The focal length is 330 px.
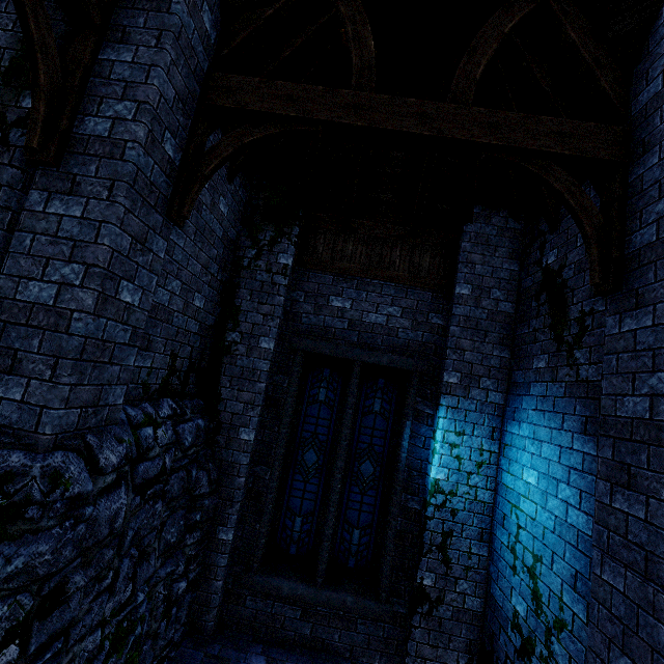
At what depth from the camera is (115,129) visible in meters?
2.82

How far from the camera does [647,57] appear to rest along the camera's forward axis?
10.7 feet

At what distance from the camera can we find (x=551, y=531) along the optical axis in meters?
3.83

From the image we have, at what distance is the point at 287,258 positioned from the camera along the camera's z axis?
5750 millimetres

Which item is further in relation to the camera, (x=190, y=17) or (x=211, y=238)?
(x=211, y=238)

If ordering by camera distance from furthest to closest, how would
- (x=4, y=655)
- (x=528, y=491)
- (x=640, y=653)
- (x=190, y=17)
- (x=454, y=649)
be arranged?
(x=454, y=649)
(x=528, y=491)
(x=190, y=17)
(x=640, y=653)
(x=4, y=655)

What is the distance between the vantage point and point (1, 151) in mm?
2822

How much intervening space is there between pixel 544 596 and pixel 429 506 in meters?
1.62

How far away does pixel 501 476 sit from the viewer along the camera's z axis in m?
5.14

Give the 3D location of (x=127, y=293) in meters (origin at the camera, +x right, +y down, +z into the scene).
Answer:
(-1.84, -0.35, 2.99)

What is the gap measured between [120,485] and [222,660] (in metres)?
3.50

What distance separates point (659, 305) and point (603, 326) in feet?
3.34

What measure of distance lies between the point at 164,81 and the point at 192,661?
22.4 ft

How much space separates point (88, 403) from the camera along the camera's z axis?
2.77 meters

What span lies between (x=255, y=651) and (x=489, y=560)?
3684mm

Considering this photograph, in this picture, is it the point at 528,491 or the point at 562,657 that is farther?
the point at 528,491

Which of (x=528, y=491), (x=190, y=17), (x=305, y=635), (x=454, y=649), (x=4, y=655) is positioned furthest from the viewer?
(x=305, y=635)

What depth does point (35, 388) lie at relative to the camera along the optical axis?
248cm

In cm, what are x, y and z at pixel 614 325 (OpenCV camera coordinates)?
(262, -6, 307)

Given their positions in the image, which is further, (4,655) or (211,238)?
(211,238)

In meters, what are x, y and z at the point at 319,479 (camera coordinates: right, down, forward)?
(-0.22, 2.56, 5.76)

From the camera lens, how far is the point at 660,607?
2.23 meters

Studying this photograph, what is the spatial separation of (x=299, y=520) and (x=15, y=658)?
397 centimetres
